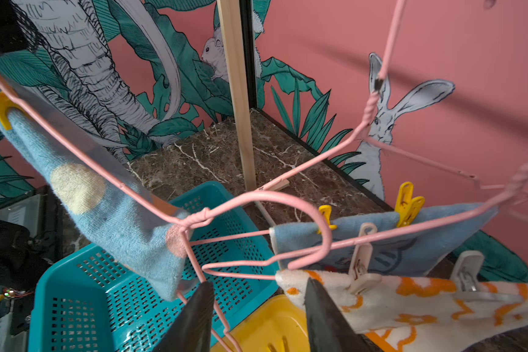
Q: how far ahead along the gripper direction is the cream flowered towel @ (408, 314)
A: It's 6.1 centimetres.
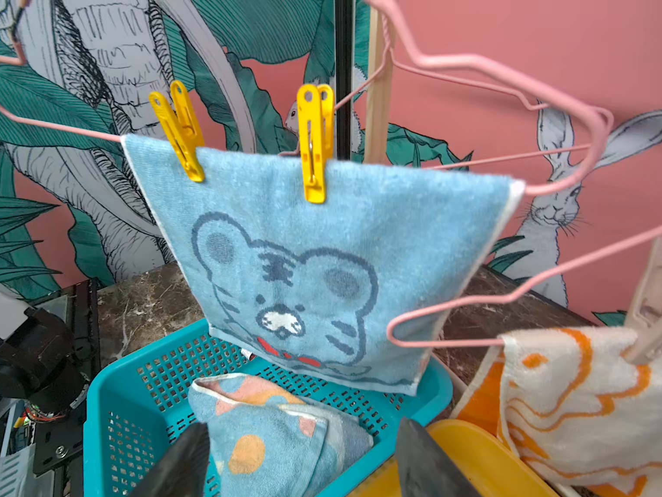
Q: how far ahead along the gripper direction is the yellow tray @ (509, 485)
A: It's 10.9 centimetres.
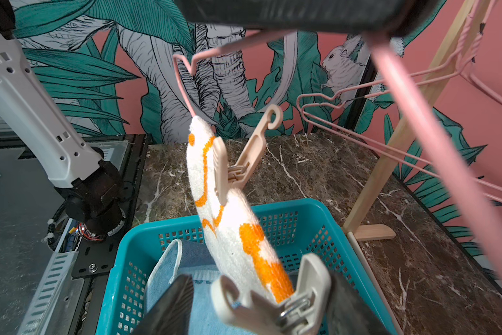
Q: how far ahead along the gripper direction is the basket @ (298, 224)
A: It's 26.9 centimetres.
